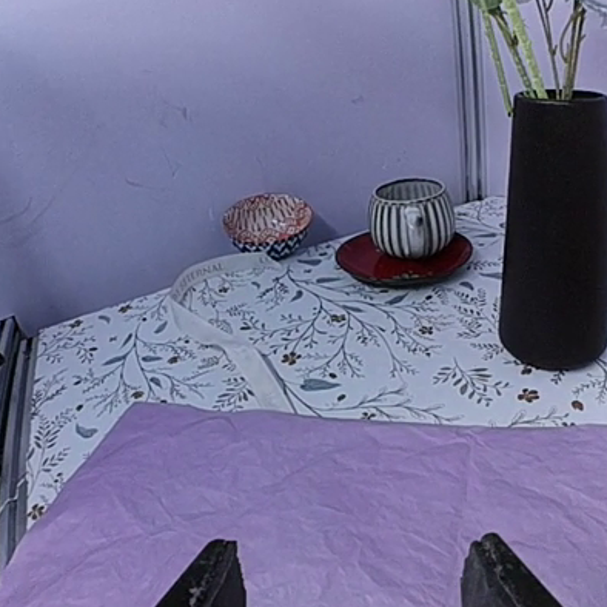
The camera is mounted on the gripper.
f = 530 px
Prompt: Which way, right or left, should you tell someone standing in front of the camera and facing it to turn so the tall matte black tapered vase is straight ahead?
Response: Left.

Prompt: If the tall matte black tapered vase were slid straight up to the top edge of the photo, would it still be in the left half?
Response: No.

